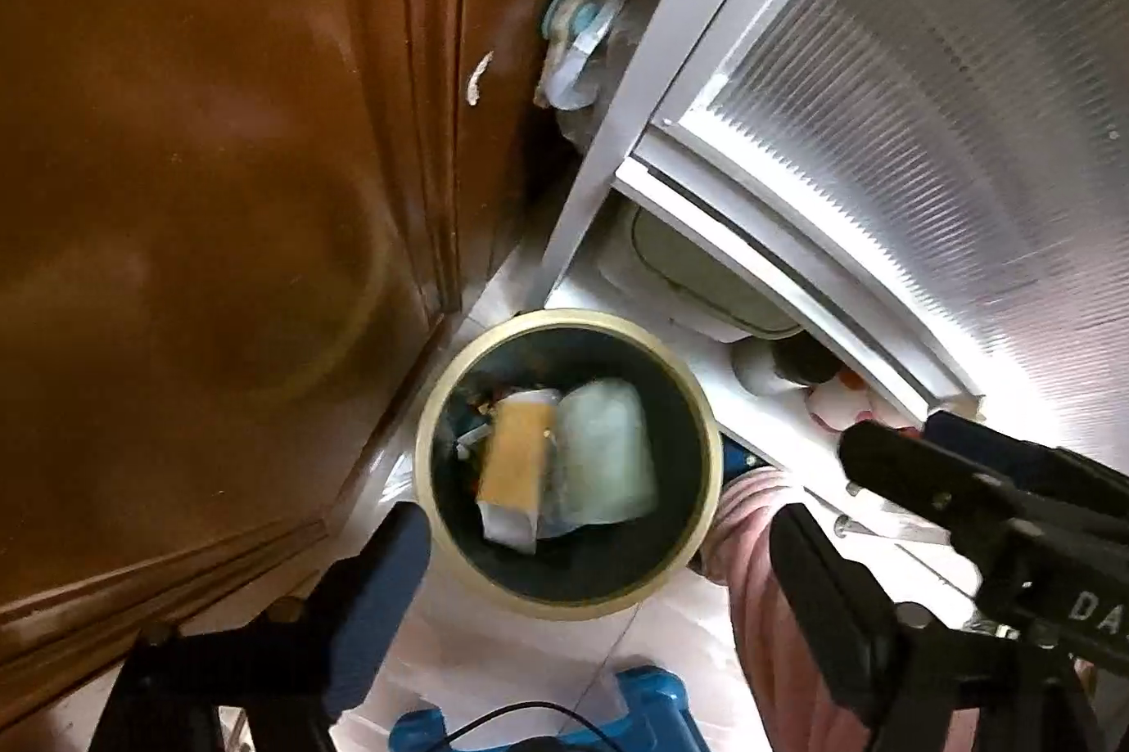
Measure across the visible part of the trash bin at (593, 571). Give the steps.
Real size ~ 23.2 cm
Opposite edges: (519, 316), (616, 610)
Size in pixels = sqrt((616 - 519)**2 + (610 - 316)**2) = 310 px
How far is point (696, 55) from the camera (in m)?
0.16
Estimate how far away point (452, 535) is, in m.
0.35
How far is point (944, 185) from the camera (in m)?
0.16
